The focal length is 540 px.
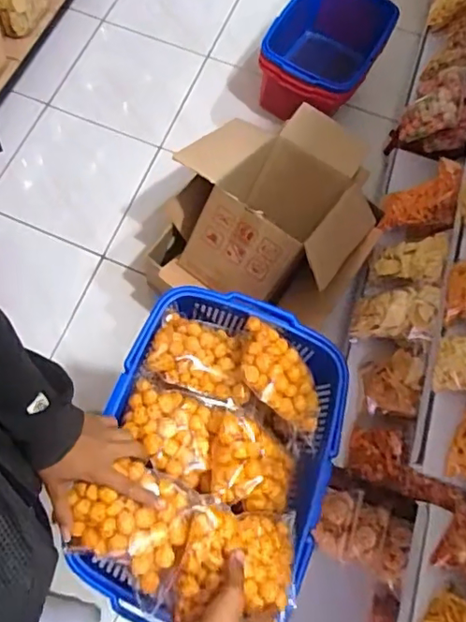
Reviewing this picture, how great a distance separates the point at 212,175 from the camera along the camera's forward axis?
123.5 cm

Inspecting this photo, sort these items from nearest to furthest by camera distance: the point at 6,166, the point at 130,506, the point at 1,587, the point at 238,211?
the point at 1,587 → the point at 130,506 → the point at 238,211 → the point at 6,166

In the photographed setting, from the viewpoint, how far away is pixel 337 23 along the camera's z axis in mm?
1737

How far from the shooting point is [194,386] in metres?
0.764

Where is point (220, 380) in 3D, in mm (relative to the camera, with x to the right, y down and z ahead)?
(-21, 90, 768)

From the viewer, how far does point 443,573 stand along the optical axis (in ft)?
2.931

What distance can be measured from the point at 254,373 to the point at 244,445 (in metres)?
0.089

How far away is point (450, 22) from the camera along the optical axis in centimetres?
180.6

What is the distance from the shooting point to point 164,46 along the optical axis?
1858mm

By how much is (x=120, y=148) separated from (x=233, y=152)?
0.611m

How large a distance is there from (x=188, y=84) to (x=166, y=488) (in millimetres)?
1640

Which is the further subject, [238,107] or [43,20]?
[238,107]

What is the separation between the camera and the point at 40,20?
4.978 feet

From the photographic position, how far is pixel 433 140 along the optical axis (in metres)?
1.579

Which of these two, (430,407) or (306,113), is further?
(306,113)

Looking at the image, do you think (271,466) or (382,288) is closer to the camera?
(271,466)

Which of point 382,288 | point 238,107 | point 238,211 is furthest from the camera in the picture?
point 238,107

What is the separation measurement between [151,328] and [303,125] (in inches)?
36.27

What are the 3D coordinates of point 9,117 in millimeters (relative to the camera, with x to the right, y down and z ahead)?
(-731, -632, 1613)

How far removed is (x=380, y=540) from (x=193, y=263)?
2.277ft

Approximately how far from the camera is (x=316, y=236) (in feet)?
4.065

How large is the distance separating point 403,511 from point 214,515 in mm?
752

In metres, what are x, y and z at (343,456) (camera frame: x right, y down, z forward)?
(0.244, 0.317, 1.336)
